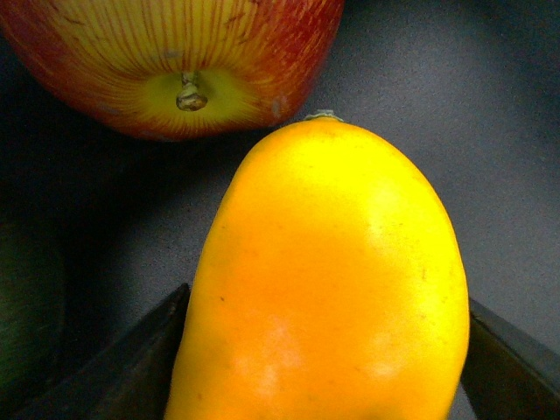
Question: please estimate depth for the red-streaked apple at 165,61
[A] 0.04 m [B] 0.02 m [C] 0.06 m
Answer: C

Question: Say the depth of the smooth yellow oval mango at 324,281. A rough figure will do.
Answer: 0.07 m

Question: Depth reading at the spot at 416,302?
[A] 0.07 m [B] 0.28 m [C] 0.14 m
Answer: A

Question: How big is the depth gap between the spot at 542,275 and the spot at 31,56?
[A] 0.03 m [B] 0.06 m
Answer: B

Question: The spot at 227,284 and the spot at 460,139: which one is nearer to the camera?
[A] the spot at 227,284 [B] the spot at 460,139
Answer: A

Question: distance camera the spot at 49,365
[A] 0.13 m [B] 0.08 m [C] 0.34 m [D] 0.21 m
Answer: B

